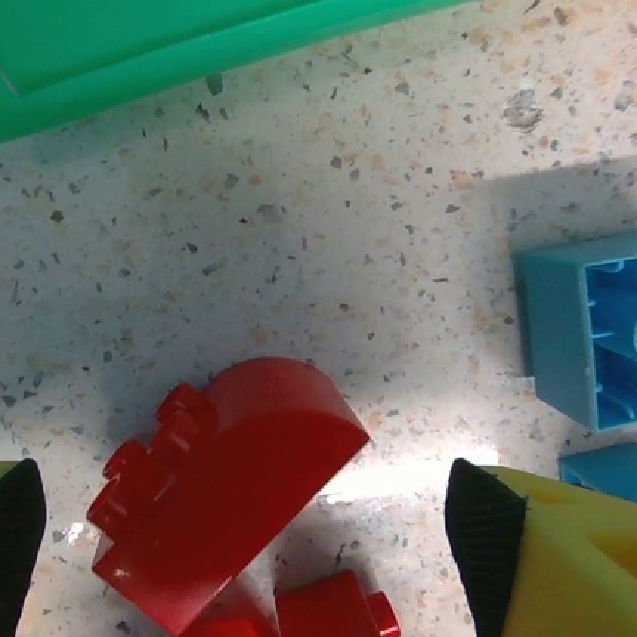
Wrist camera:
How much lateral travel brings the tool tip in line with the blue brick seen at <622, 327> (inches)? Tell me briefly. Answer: My estimate is 2.7in right.
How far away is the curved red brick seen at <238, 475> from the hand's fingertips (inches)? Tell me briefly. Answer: approx 0.1in
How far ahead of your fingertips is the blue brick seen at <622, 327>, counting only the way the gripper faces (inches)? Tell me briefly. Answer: 0.9in.
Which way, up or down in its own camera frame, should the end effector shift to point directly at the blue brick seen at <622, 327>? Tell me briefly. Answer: Move the hand up.
